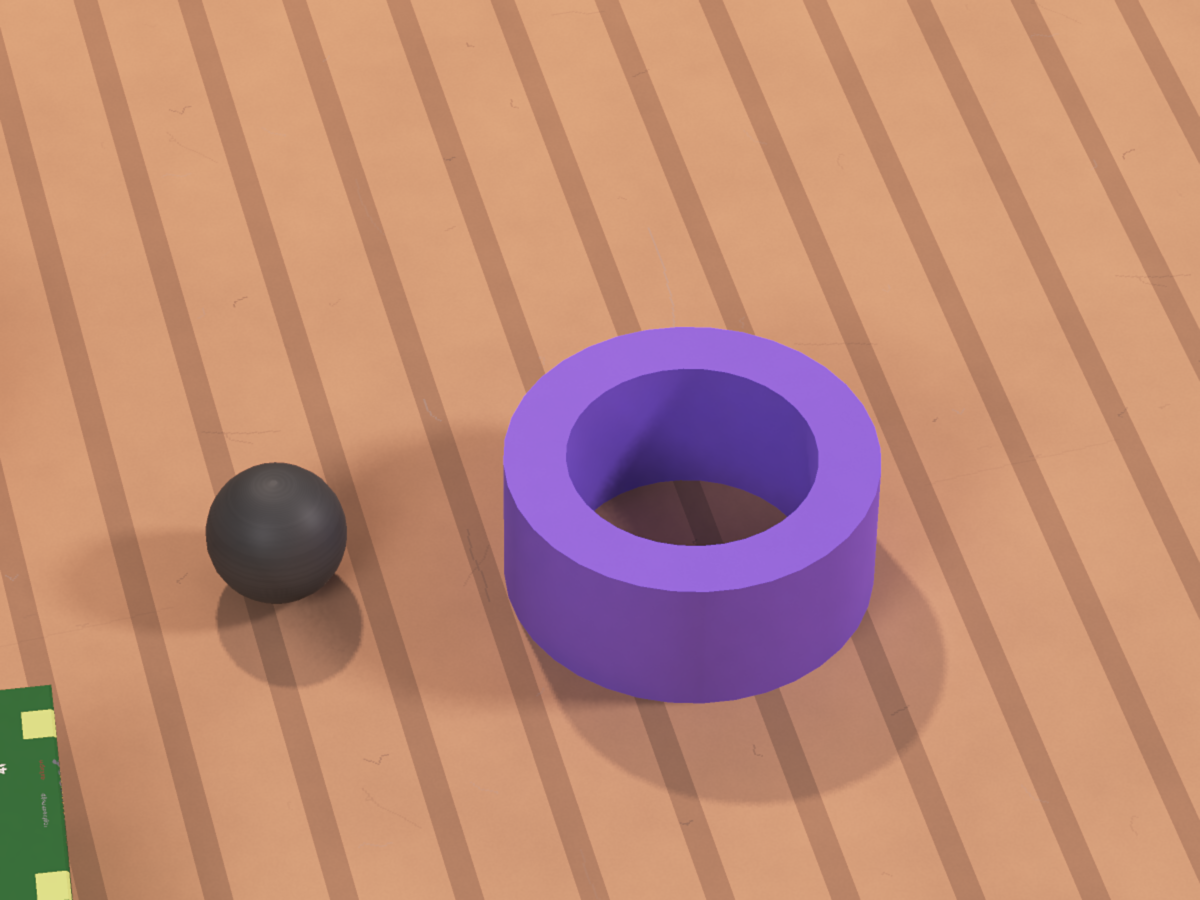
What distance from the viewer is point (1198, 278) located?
1617 millimetres

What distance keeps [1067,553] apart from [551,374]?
16.9 centimetres

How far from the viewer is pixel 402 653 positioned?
4.904ft

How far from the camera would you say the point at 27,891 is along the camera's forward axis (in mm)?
1342

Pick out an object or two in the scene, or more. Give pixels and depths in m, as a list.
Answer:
- ball [276, 533]: 1.479 m

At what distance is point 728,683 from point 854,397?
3.88 inches

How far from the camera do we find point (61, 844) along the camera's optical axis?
1.354 metres

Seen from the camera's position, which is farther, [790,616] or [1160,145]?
[1160,145]

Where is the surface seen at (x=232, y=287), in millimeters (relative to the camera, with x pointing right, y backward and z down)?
(-119, -1610, -53)

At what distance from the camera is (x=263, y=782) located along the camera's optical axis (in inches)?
57.38

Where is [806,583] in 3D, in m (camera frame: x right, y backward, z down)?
(0.061, -1.461, 0.039)

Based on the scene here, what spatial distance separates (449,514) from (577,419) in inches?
2.45

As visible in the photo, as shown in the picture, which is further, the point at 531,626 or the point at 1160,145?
the point at 1160,145

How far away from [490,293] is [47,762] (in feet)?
0.971

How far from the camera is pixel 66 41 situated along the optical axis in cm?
169.9

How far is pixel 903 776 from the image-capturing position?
1461 millimetres

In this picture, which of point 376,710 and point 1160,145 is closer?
point 376,710

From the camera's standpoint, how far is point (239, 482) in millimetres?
1490
